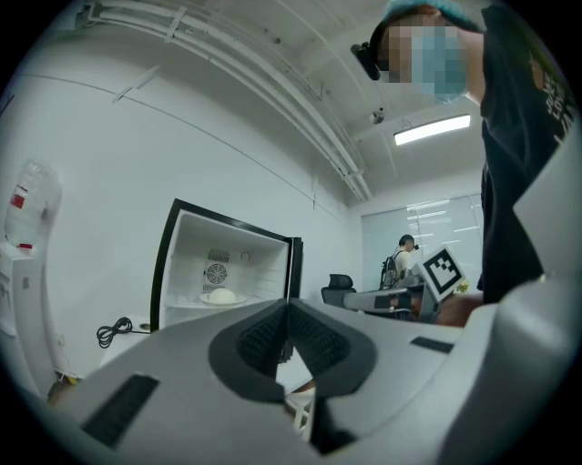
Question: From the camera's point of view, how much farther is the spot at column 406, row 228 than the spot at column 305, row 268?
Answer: 0.55 m

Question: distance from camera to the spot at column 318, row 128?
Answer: 1.51 m

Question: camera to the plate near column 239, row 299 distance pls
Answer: 0.42 m

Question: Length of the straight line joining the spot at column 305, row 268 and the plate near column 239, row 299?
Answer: 1.28 m

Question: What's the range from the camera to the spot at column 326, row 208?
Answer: 2.25 m

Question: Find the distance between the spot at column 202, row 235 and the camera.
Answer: 0.45 m

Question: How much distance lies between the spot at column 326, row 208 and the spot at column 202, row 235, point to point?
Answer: 2.06 m

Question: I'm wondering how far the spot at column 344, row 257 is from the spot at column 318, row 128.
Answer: 2.19 m

